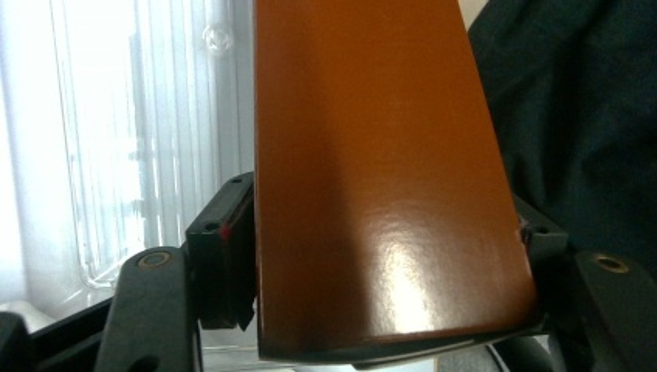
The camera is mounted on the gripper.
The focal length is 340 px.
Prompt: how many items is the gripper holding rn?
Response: just one

Prompt: Can you tell how far the glossy orange-brown board at x=380, y=179 is from the camera (cm)?
Response: 7.5

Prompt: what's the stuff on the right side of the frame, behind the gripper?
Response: It's dark, wrinkled fabric.

Prompt: How far from the camera would you say the surface at x=223, y=267 is (cm)?
Response: 7.3

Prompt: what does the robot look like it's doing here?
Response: It seems to be picking or placing a glossy orange-brown box, next to a clear plastic container.

Prompt: which is deeper the surface at x=437, y=321 or the surface at x=104, y=20
Response: surface at x=104, y=20

